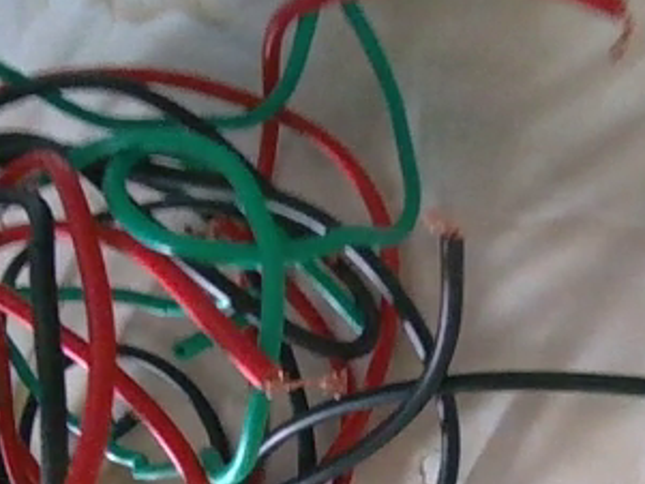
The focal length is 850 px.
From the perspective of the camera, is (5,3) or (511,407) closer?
(511,407)

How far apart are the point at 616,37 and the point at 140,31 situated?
0.111 metres

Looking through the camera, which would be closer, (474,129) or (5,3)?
(474,129)

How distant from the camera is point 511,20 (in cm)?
14.9

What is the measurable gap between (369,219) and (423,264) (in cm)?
1.5

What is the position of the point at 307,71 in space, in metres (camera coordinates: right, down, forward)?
(-0.002, -0.033, 0.173)

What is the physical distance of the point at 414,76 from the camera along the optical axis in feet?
0.519

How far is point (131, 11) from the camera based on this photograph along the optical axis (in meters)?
0.206

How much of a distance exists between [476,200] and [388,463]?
0.161 feet

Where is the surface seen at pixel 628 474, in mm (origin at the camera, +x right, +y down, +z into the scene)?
(47, 36, 123)

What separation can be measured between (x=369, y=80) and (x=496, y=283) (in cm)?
4.8

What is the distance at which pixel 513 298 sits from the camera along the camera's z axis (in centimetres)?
13.9

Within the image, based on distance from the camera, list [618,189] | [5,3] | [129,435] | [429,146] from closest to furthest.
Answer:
[618,189] → [429,146] → [129,435] → [5,3]

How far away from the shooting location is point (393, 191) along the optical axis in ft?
0.514

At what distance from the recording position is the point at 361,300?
144 mm

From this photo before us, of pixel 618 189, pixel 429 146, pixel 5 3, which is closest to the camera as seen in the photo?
pixel 618 189

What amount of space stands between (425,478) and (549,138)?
0.203ft

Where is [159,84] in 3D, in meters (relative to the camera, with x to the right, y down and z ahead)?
(-0.033, -0.032, 0.183)

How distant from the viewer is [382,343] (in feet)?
0.482

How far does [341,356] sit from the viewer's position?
0.142 meters

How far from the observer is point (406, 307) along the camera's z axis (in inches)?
5.28

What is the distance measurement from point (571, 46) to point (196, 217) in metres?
0.074

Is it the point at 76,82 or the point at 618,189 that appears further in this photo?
the point at 76,82
